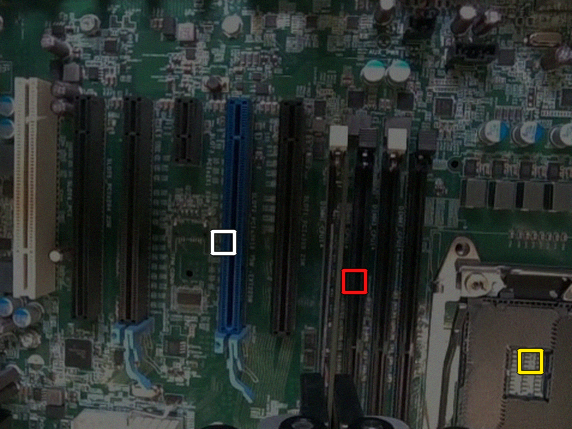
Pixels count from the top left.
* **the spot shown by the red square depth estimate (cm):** 18.6
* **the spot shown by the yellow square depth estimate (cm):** 18.2
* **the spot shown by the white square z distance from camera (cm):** 18.5
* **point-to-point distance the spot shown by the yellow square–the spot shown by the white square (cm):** 12.8
